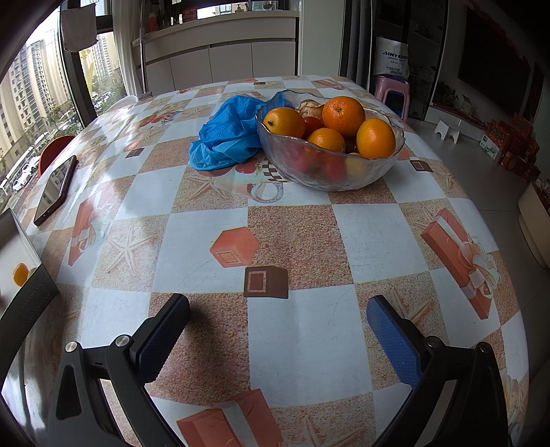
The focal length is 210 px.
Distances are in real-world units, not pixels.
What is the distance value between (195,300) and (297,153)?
4.35 inches

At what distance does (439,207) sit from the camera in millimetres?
152

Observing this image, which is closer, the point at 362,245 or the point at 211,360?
the point at 211,360

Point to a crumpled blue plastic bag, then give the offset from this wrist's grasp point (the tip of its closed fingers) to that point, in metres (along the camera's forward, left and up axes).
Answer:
(228, 136), offset (0.045, 0.044, 0.125)

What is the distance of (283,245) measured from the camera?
0.137 meters

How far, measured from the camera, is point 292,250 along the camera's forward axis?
13.4 cm

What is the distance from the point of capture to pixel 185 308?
0.101 m

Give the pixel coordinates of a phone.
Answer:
(55, 191)

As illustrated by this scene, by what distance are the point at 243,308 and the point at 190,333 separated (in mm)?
34

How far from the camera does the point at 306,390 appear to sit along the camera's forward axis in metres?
0.085

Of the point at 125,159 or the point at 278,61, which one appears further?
the point at 278,61

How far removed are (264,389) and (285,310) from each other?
0.046m

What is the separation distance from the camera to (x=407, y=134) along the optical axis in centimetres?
22.8

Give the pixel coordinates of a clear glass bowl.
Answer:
[329,169]

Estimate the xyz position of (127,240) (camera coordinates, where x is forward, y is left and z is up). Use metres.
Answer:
(0.139, 0.119, -0.005)

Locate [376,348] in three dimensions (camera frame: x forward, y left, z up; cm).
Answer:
(9.6, -5.5, -6.3)

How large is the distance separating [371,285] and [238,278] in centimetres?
8.2

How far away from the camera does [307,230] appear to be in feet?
0.471

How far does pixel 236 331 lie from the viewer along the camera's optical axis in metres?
0.104

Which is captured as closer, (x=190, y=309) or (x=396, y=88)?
(x=190, y=309)
